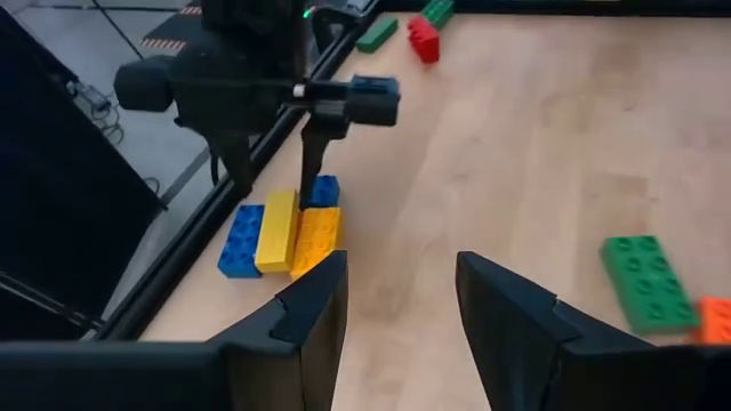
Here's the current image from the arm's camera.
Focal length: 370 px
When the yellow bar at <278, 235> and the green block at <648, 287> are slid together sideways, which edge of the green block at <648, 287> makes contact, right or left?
Left.

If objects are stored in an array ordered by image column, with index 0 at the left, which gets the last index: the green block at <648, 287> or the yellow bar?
The green block.

